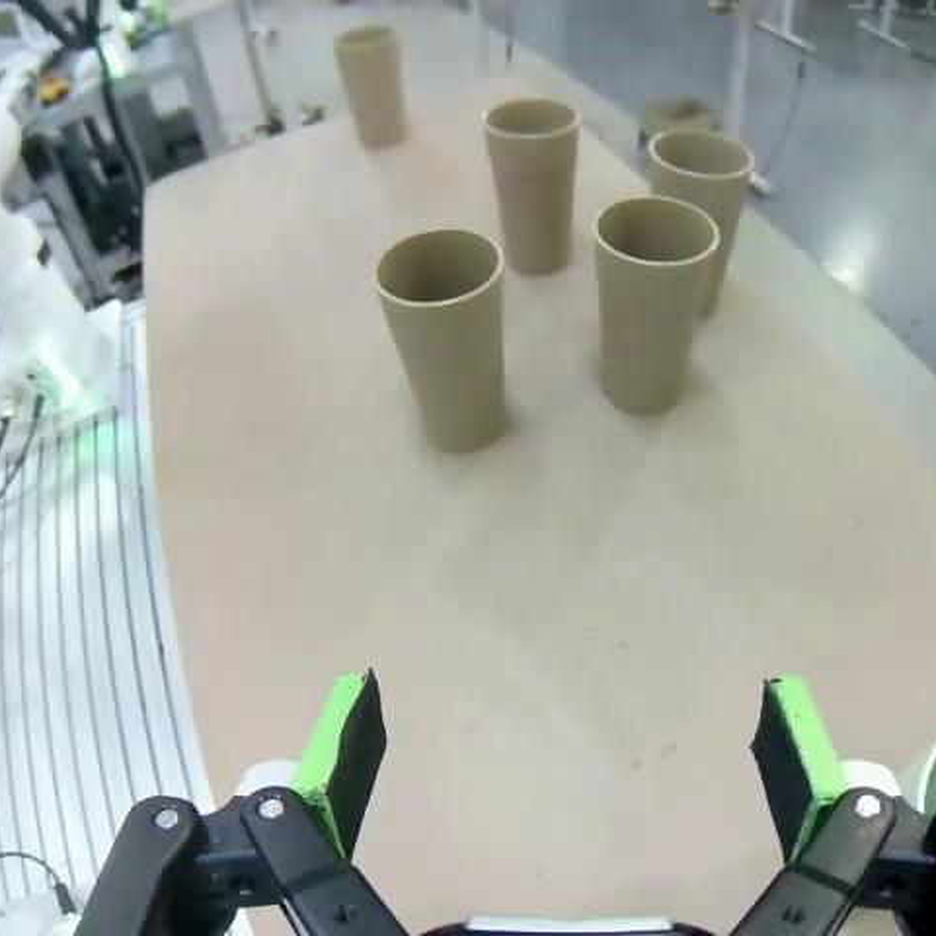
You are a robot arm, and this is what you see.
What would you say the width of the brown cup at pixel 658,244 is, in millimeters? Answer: 74 millimeters.
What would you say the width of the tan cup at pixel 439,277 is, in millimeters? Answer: 73 millimeters.
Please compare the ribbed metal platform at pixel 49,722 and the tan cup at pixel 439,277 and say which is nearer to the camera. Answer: The tan cup.
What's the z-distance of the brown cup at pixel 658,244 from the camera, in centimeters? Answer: 50.7 centimeters.
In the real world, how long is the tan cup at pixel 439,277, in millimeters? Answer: 170 millimeters.
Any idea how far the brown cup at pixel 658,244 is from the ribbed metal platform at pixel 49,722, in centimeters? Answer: 73.3 centimeters.
